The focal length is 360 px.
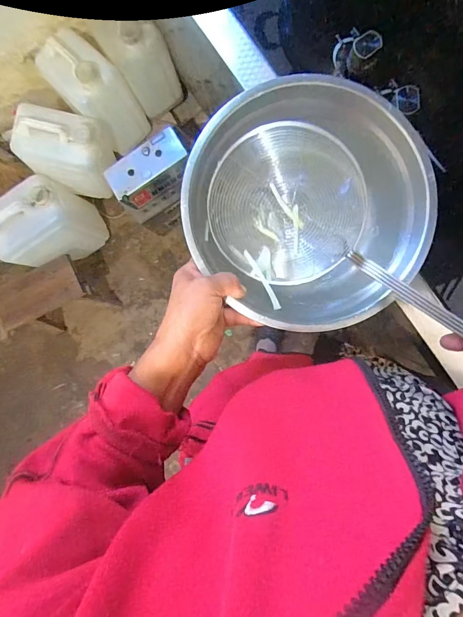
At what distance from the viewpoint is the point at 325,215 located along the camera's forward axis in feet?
1.319

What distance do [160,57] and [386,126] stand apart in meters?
0.959

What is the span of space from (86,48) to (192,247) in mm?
1050

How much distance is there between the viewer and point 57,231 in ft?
3.718

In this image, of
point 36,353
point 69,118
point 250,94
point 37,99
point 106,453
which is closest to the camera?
point 106,453

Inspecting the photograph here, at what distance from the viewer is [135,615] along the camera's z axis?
16.3 centimetres

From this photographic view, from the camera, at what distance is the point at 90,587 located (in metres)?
0.169

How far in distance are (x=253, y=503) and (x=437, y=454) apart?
169 millimetres

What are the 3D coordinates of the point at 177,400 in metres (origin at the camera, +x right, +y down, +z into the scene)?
(-0.048, 0.083, 0.329)

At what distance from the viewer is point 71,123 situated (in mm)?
994

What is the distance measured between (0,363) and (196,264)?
4.783 feet

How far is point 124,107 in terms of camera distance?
3.765 feet

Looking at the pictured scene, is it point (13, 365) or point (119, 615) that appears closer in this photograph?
point (119, 615)

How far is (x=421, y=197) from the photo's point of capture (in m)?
0.377

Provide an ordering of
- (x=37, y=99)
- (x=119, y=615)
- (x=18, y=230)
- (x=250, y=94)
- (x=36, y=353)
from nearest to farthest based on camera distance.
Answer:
(x=119, y=615)
(x=250, y=94)
(x=18, y=230)
(x=37, y=99)
(x=36, y=353)

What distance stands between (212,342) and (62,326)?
1.219m

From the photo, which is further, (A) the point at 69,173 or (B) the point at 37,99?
(B) the point at 37,99

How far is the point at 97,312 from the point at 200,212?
110.7 centimetres

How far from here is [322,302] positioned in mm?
405

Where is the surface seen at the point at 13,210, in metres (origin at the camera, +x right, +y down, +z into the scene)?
(-0.633, -0.285, 1.054)

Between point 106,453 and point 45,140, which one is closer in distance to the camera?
point 106,453

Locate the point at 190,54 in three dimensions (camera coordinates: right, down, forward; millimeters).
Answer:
(-133, -821, 1175)

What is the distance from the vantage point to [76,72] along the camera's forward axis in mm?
991
